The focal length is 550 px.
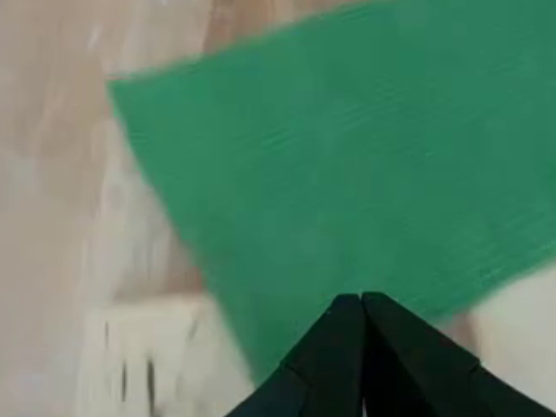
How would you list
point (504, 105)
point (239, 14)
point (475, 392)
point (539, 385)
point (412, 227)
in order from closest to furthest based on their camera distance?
point (475, 392) < point (539, 385) < point (412, 227) < point (504, 105) < point (239, 14)

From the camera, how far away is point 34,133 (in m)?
0.151

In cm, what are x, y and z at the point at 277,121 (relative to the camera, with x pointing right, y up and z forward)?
(0.0, 2.3, 14.8)

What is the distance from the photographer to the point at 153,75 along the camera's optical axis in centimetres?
16.1

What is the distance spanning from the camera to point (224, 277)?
4.79 inches

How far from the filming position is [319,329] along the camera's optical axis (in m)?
0.085

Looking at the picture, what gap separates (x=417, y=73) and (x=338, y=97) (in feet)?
0.080

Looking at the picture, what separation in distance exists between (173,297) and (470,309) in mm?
63

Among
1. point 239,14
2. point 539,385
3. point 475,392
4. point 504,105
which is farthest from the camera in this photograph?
point 239,14

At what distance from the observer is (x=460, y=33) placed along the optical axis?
164 millimetres

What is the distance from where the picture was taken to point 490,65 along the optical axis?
0.156 meters

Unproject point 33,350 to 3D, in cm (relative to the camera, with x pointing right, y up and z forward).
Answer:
(-5.1, -2.9, 11.4)

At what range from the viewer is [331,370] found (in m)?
0.071

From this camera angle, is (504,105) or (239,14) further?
(239,14)

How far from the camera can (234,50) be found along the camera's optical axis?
0.544 ft

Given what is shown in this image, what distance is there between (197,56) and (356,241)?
7.8 cm

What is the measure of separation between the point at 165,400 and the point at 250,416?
0.171 ft

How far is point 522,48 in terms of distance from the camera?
6.23 inches

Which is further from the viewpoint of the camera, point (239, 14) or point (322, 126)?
point (239, 14)

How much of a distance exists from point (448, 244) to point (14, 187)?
4.22 inches

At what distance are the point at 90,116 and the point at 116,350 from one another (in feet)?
0.230

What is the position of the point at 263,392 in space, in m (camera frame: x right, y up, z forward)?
(-0.002, -0.022, 0.066)

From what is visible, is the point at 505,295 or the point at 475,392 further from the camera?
the point at 505,295
